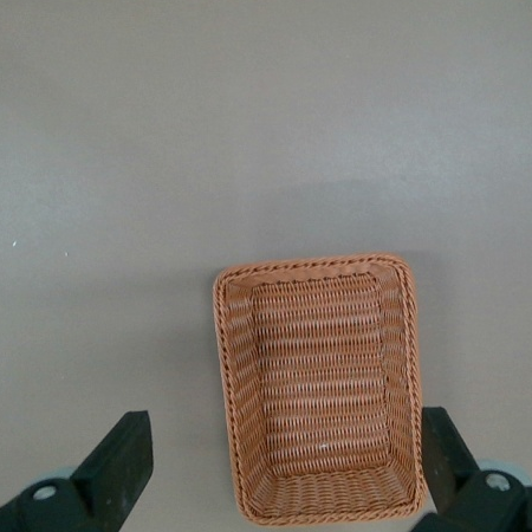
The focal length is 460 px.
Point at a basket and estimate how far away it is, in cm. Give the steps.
Location: (318, 331)
Endpoints: (225, 398), (419, 382)
Size in the image = √((419 - 225)² + (398 - 382)²) = 195 px
Real size ≈ 24.1 cm
Distance from the camera = focal length · real size / size in the image = 460 · 24.1 / 195 = 56.9 cm
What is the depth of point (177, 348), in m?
0.628
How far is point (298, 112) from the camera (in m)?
0.592
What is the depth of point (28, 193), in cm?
61.8
